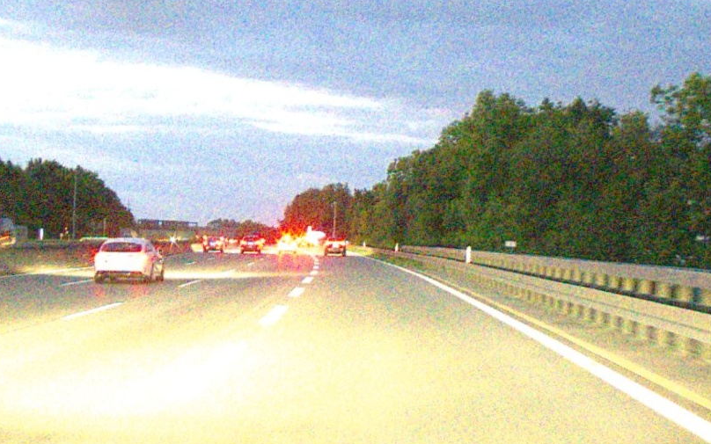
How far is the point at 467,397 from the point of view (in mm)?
13983

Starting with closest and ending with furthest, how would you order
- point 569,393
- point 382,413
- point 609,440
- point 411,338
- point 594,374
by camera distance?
point 609,440 < point 382,413 < point 569,393 < point 594,374 < point 411,338

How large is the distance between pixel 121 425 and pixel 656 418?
464 centimetres

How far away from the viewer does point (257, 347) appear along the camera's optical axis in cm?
2006

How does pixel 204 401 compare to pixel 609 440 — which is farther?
pixel 204 401

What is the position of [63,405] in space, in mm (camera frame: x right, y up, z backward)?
(-2665, -1600, -13094)

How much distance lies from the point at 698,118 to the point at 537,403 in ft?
201

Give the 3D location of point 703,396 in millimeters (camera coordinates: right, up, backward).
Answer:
(3367, -1606, -13597)

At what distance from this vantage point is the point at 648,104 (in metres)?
74.4

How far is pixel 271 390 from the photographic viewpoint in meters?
14.5

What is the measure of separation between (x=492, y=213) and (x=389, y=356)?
198 feet

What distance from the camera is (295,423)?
39.1 feet

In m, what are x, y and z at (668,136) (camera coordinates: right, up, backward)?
(15.44, 4.01, -69.67)

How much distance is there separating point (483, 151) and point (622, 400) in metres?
64.5

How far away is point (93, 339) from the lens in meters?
21.4

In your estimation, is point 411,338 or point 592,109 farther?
point 592,109

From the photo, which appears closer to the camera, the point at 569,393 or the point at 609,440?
the point at 609,440

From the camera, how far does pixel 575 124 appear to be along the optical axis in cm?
7725

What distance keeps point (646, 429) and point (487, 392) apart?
298 centimetres

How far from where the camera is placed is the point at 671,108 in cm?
7343

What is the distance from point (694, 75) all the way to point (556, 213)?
989cm

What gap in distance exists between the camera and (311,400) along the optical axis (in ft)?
44.8

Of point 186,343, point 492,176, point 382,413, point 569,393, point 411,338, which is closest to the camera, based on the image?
point 382,413
